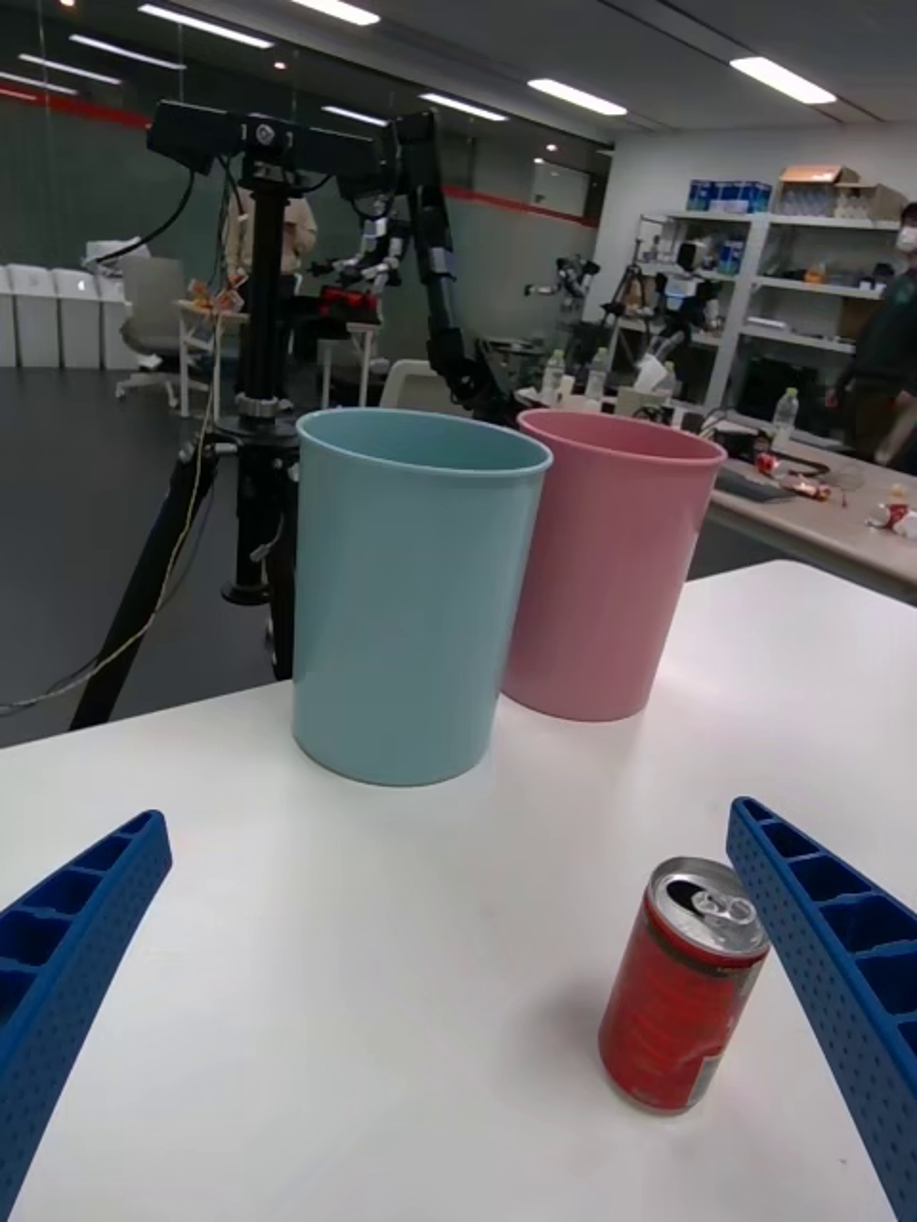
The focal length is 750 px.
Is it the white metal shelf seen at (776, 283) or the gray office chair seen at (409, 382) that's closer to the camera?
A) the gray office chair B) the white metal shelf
A
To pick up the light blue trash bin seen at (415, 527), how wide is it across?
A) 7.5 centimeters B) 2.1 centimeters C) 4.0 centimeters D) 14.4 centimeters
D
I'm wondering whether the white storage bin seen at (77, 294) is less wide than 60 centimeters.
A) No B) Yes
B
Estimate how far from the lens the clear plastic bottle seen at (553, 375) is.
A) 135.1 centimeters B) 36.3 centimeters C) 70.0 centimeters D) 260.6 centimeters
D
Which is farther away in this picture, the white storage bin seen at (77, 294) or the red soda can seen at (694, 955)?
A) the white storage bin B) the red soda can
A
